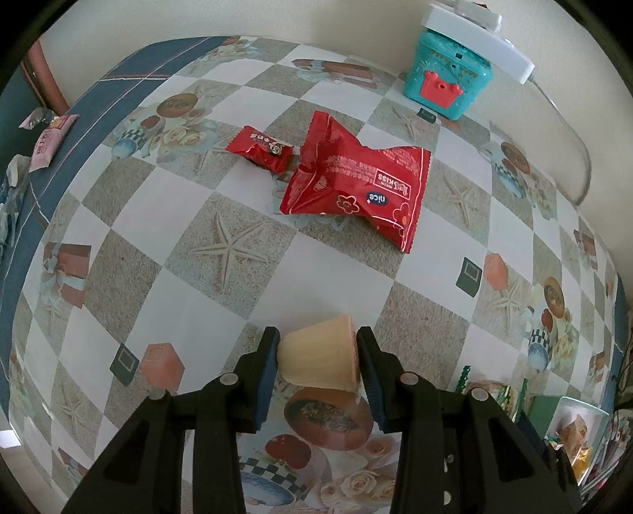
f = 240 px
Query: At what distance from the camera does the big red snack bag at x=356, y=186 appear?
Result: about 11.5 cm
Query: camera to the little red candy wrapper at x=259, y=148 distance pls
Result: about 14.1 cm
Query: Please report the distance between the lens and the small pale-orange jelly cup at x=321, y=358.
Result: about 9.6 cm
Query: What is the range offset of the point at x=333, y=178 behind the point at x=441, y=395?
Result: about 4.6 cm
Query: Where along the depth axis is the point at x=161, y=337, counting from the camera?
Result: about 12.0 cm
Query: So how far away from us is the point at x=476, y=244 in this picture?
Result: about 15.5 cm
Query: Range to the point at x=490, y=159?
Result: about 18.7 cm
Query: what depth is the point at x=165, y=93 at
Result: about 17.7 cm
